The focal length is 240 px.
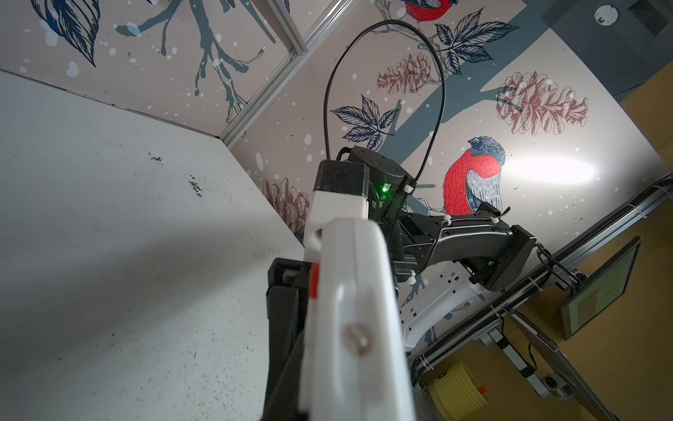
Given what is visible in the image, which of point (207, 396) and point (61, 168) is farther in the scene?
point (61, 168)

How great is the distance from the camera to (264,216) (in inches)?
28.49

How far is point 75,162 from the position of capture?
359mm

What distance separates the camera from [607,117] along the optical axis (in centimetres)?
64.0

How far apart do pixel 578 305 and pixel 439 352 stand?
392mm

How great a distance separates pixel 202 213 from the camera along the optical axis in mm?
509

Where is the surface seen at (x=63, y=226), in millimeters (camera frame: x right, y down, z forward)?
(-335, 25, 291)

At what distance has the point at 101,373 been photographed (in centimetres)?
23.5

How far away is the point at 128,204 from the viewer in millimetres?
382

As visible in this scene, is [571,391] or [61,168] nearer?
[61,168]

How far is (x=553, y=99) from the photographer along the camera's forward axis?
2.175 feet

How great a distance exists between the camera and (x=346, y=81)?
800mm

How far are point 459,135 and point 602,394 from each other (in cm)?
84.7

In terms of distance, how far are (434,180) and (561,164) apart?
340mm

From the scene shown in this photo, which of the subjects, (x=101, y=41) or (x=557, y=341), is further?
(x=557, y=341)

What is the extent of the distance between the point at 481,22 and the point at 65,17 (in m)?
0.96

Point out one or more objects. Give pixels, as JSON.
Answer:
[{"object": "remote control", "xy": [349, 328]}]

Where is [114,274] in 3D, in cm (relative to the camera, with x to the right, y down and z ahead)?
(-28.1, 8.2, 30.1)
